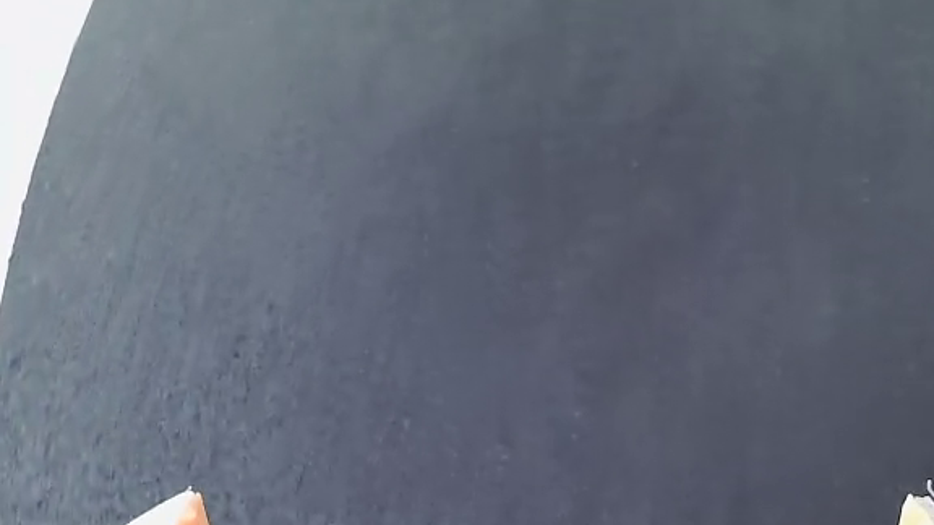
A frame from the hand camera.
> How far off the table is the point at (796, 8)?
0 mm
